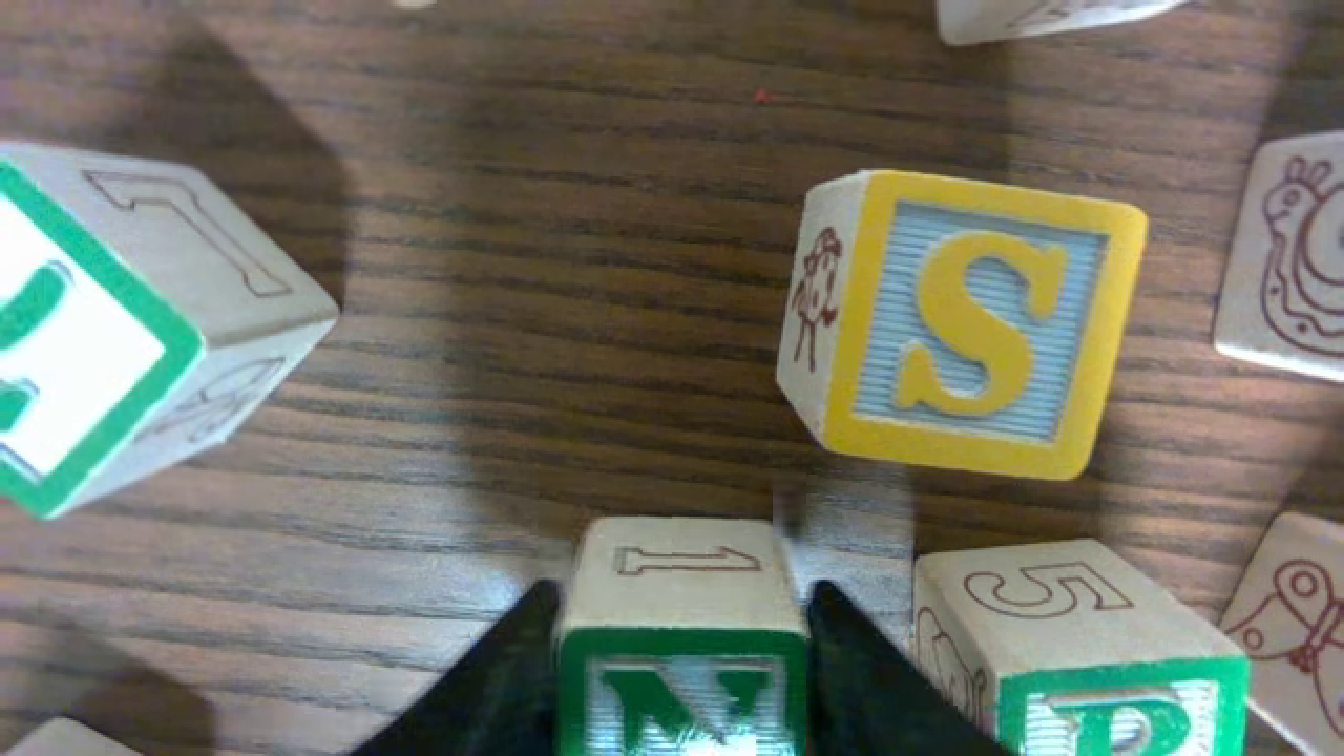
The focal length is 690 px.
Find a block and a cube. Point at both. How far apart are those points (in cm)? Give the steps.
Block: at (962, 284), depth ≈ 7.0 cm
Cube: at (683, 637), depth ≈ 7.5 cm
Offset in the image plane ≈ 4.8 cm
Depth offset = 7.5 − 7.0 = 0.5 cm
Distance = √(offset in the image plane² + depth offset²) = √(4.8² + 0.5²) = 4.8 cm
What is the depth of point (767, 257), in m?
0.099
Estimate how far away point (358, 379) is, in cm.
10.3
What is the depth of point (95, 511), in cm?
10.7
